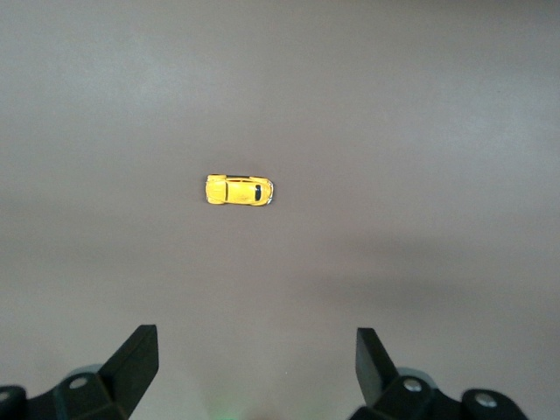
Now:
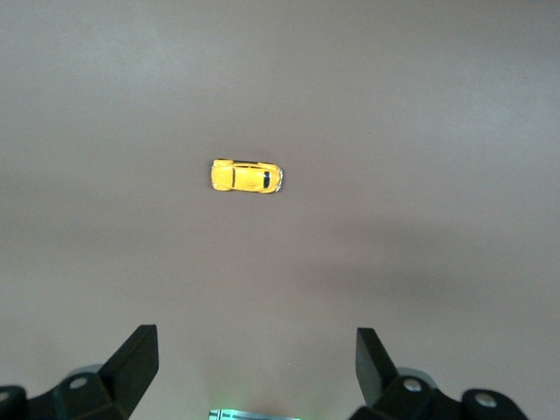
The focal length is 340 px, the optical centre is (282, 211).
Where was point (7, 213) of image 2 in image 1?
[12, 231]
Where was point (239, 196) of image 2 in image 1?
[232, 209]
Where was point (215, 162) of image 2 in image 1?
[209, 177]
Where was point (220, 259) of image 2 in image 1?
[216, 270]
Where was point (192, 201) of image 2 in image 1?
[187, 215]
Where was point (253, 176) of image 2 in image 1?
[245, 189]
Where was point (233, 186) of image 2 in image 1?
[226, 200]
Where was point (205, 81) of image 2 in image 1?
[198, 102]
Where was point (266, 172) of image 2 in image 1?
[257, 186]
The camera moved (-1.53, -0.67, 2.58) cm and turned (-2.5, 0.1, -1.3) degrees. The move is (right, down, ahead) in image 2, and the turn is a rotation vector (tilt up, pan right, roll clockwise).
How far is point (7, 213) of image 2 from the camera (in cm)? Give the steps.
Match in image 1: (12, 231)
Lens distortion: small
Without the rotation = (12, 231) rotated by (2.5, -0.1, 1.3) degrees = (11, 210)
Disparity in x = 11 - 7 = 4 px, too small to triangulate
Depth ≈ 55.2 cm
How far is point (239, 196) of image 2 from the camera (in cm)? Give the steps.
Match in image 1: (232, 209)
Lens distortion: small
Without the rotation = (232, 209) rotated by (2.5, -0.1, 1.3) degrees = (232, 193)
Disparity in x = 232 - 239 = -7 px, too small to triangulate
Depth ≈ 54.9 cm
